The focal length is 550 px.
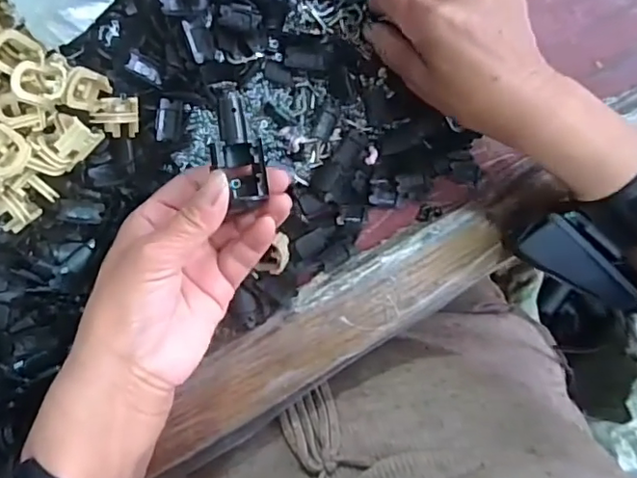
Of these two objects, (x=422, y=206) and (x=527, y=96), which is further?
(x=422, y=206)

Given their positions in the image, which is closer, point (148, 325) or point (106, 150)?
point (148, 325)

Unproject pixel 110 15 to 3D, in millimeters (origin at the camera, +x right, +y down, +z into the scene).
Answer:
(-114, -122, 271)

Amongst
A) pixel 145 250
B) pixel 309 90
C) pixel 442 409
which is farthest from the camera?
pixel 442 409

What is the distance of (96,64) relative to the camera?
27.4cm

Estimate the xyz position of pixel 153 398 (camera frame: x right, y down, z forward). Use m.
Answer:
(-0.076, 0.070, 0.254)

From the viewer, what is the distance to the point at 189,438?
1.074 ft

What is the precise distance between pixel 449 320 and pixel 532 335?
81 mm

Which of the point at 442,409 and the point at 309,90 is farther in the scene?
the point at 442,409

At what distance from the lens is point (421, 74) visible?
30.7 centimetres

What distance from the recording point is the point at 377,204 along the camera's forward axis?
0.35m

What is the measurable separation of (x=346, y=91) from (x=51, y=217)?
19.0 cm

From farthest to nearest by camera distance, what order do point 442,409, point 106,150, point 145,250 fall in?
point 442,409, point 106,150, point 145,250

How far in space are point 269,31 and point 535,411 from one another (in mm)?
292

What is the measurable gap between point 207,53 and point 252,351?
17.3 cm

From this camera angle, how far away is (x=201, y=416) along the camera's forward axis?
1.073 ft

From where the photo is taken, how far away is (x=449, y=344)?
457 mm

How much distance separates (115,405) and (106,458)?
0.02 m

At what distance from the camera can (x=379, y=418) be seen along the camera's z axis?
35.6 cm

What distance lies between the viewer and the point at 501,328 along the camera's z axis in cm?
47.4

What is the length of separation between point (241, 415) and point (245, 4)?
0.24 metres

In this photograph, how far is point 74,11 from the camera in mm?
226

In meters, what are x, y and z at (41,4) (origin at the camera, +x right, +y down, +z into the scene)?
(-0.126, -0.107, 0.221)
